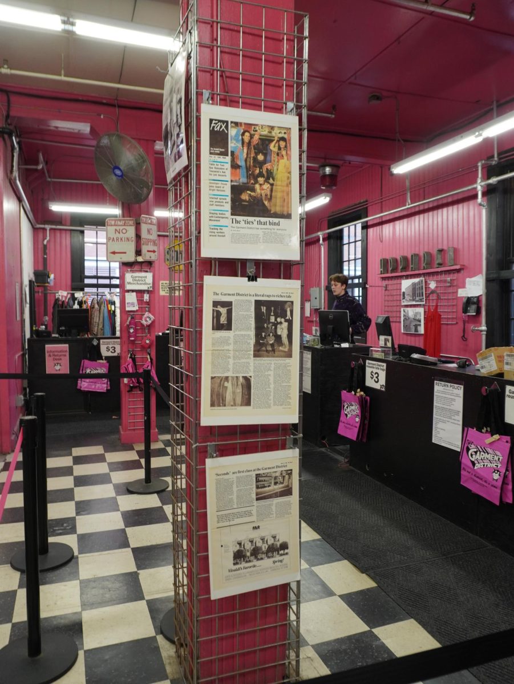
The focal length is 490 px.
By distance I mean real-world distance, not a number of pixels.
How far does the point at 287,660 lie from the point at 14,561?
1775 millimetres

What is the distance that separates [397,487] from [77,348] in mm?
4786

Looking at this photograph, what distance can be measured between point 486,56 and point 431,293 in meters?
2.88

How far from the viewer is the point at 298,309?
1.60m

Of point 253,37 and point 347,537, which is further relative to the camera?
point 347,537

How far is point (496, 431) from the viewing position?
274cm

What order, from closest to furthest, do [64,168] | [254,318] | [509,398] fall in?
[254,318] < [509,398] < [64,168]

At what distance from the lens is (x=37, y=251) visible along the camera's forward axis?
1002 cm

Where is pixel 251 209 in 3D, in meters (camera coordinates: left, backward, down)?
(0.02, -1.53, -0.42)

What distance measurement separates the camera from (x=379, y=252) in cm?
805

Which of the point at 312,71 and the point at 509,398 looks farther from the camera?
the point at 312,71

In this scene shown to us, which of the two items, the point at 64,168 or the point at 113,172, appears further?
the point at 64,168

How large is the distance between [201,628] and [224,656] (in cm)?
14

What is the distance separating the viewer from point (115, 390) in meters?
6.86

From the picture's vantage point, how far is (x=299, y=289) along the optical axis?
5.26ft

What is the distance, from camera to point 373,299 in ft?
26.8

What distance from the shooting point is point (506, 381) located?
108 inches

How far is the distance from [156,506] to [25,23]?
139 inches

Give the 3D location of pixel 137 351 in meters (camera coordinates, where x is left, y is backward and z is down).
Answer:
(1.29, -5.30, 0.10)

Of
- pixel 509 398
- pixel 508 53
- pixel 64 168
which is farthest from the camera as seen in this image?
pixel 64 168

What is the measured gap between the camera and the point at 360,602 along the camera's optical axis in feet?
7.74

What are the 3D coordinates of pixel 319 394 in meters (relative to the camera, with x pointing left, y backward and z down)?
(-0.63, -4.88, 0.52)

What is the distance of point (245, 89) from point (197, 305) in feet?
2.41
